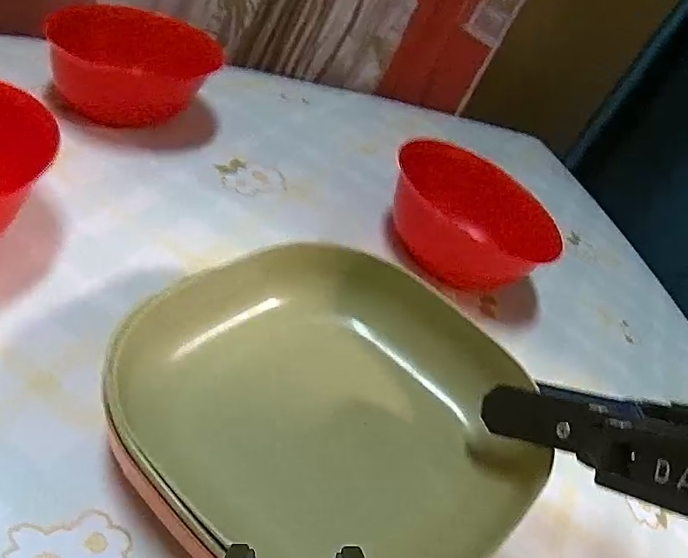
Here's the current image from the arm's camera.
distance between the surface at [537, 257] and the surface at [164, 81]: 0.23 metres
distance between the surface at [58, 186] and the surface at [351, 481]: 0.21 metres
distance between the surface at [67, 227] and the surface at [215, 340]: 0.11 metres
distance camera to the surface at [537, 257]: 0.38 metres
